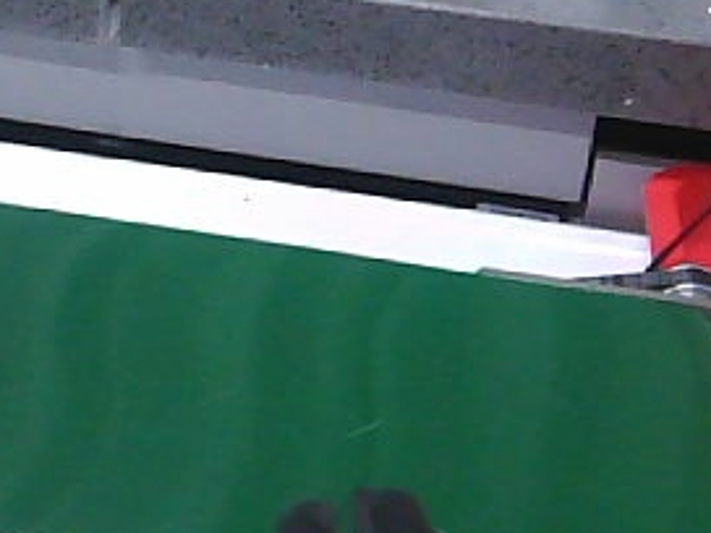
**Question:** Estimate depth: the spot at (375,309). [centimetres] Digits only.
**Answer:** 36.9

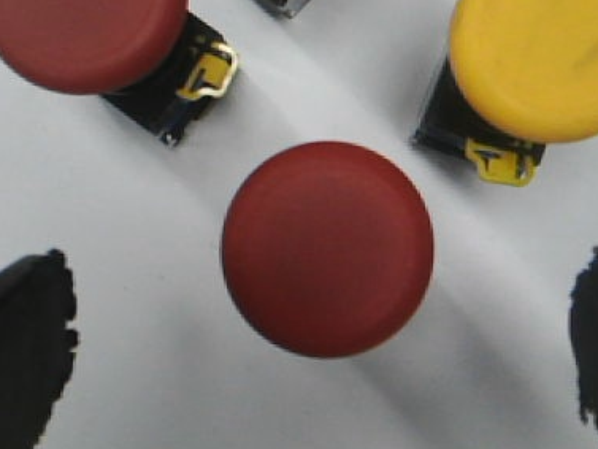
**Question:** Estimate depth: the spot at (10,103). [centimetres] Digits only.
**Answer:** 21.7

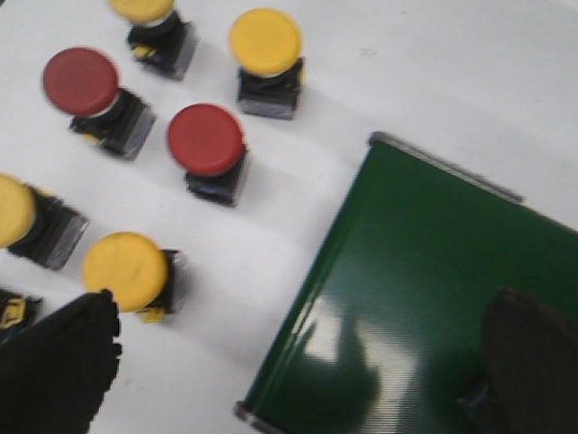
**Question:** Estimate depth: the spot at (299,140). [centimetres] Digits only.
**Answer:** 33.8

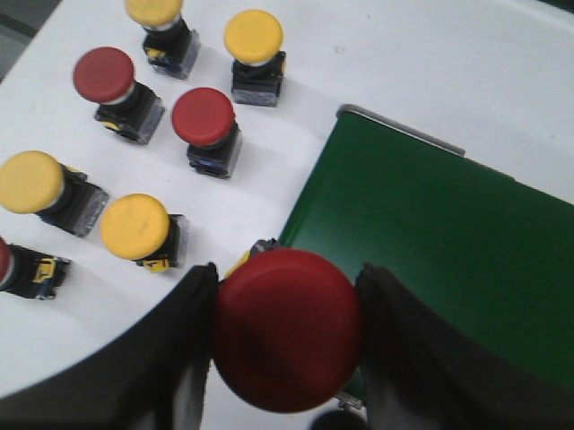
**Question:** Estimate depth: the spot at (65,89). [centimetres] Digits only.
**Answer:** 35.5

